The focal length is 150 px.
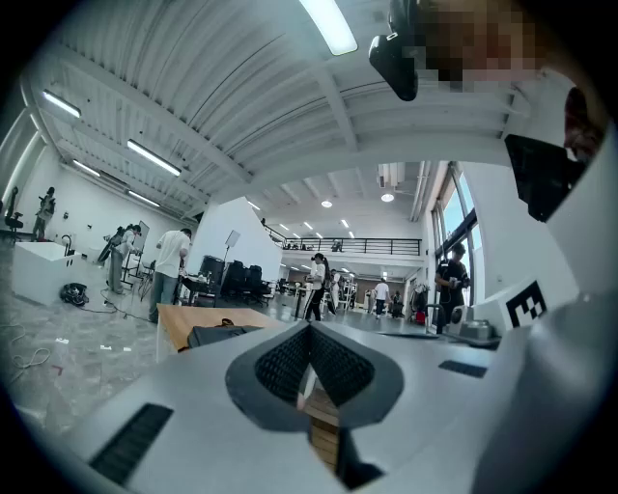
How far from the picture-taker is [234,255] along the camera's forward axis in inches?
172.32

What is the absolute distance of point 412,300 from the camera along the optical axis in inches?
184.67

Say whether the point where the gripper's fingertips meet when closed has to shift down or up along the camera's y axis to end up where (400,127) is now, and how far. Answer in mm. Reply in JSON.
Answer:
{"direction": "up", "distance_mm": 1436}

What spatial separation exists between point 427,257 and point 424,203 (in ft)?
7.132

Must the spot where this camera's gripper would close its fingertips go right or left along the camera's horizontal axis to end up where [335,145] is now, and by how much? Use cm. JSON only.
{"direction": "right", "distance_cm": 34.7}

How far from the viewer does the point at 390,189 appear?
215.56 inches

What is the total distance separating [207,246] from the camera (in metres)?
3.459

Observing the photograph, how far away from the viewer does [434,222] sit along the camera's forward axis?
15.450 ft

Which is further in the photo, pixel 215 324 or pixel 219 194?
pixel 219 194

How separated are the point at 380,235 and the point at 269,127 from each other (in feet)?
21.050

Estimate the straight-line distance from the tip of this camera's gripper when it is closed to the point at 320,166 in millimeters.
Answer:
2029

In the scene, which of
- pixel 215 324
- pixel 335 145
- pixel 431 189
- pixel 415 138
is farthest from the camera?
pixel 431 189

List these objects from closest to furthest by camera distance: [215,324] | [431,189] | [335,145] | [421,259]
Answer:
1. [215,324]
2. [335,145]
3. [431,189]
4. [421,259]

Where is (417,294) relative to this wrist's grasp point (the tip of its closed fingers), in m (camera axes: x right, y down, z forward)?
(3.917, 1.604, 4.278)

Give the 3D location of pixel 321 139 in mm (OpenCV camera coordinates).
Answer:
(165, -1422, 1623)

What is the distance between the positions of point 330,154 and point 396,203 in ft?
19.570

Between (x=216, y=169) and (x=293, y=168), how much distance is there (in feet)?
5.595

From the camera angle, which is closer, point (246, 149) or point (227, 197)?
point (246, 149)

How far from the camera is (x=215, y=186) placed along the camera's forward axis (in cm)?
300.4

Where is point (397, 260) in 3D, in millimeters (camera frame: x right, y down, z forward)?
(3888, 536, 5776)

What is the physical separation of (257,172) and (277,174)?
1.949ft

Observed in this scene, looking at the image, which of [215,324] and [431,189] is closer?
[215,324]

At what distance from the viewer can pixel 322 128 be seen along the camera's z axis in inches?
57.70

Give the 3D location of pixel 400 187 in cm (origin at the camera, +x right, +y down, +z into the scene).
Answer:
(378.5, -252.7, 516.2)

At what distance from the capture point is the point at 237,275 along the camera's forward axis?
404.1 cm

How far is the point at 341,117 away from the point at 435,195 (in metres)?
5.133

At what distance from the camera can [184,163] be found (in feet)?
7.241
